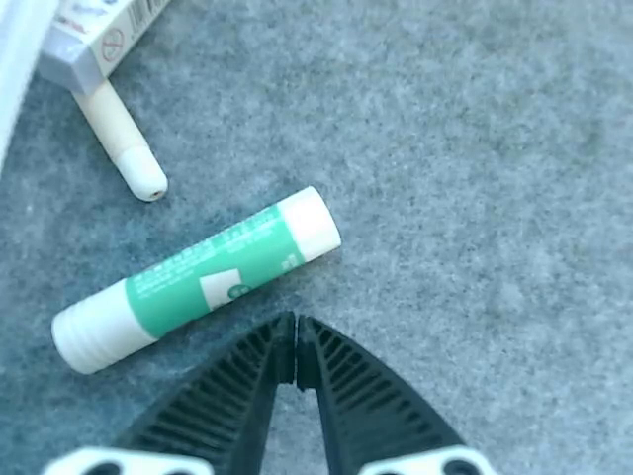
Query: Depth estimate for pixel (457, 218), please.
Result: 0.143 m
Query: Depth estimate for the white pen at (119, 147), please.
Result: 0.138 m
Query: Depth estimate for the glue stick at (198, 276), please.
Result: 0.122 m
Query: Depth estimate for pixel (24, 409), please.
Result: 0.133 m
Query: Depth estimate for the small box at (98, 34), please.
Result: 0.127 m
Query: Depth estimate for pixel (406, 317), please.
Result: 0.139 m
